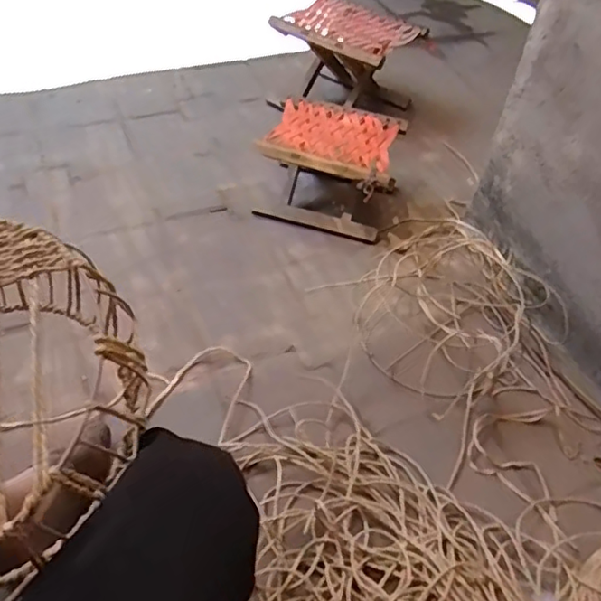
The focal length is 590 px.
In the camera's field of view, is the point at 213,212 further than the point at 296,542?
Yes

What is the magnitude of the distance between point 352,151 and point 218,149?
17.16 inches

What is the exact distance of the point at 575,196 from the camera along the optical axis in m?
1.011

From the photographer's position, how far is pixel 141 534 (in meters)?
0.391

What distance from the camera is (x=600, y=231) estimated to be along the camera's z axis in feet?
3.246

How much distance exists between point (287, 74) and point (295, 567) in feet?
4.428

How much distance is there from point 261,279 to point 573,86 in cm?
64.4

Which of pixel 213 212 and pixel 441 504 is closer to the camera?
pixel 441 504

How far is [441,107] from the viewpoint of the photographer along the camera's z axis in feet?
6.606

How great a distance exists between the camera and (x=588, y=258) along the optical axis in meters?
1.025

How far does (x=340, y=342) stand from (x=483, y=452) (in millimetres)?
310

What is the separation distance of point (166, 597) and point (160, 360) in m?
0.689

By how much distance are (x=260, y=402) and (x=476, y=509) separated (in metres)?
0.371

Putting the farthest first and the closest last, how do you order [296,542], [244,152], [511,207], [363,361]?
1. [244,152]
2. [511,207]
3. [363,361]
4. [296,542]

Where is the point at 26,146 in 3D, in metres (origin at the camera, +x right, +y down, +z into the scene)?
(-0.683, -0.384, 1.469)

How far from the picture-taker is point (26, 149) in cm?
146.2

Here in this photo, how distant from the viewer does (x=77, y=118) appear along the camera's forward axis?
1499 mm

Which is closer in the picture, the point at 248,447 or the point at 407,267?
the point at 248,447

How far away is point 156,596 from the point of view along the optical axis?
373 mm

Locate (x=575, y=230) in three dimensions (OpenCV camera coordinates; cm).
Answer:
(48.2, -12.3, 103.6)

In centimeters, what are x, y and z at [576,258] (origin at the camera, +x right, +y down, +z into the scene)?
(49.1, -7.6, 105.3)

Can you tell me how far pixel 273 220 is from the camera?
131.0 centimetres

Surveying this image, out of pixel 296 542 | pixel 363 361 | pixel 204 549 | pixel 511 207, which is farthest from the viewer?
pixel 511 207
